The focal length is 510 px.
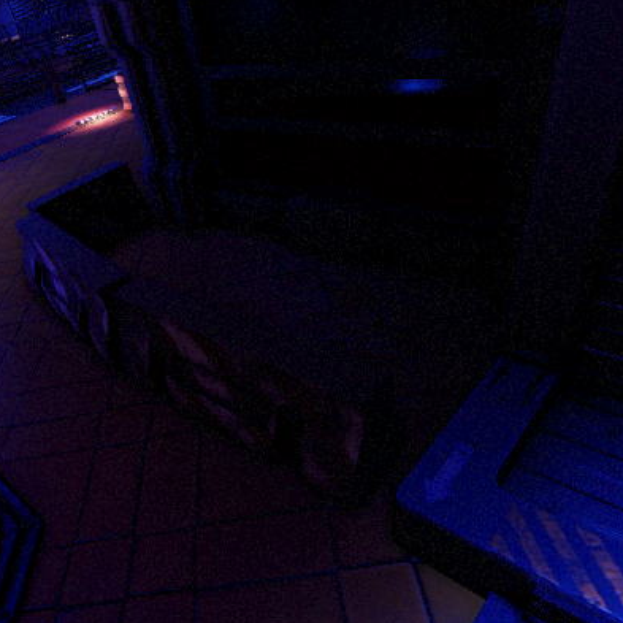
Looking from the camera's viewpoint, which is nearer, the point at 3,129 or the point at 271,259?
the point at 271,259

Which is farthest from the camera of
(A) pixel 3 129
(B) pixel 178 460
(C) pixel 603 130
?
(A) pixel 3 129

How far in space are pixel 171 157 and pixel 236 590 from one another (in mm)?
5554

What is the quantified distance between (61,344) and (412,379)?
3.64 metres

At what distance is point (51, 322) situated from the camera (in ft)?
18.2

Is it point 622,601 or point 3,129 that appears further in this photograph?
point 3,129

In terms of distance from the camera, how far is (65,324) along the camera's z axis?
549 centimetres

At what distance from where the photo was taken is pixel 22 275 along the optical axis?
6.62 metres

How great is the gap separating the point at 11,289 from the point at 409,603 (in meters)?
6.07

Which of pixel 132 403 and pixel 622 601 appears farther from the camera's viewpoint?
pixel 132 403

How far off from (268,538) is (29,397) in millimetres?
2877

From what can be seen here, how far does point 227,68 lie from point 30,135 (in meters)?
9.71

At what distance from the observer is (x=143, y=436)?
3955 millimetres

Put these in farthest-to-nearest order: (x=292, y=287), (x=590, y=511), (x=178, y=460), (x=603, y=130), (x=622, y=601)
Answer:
(x=292, y=287) > (x=178, y=460) > (x=590, y=511) > (x=603, y=130) > (x=622, y=601)

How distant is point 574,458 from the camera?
325 cm

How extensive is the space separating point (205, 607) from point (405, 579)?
3.90ft

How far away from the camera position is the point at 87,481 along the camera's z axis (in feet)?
11.9

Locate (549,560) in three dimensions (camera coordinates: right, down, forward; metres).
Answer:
(1.13, 1.22, 2.49)

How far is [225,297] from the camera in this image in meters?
5.57

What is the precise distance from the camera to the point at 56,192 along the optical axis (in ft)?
21.1

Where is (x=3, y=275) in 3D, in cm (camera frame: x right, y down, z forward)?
(-431, -50, 669)

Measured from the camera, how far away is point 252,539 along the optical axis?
3126 millimetres

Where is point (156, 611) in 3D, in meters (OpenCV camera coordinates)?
(-0.94, 1.81, 2.76)
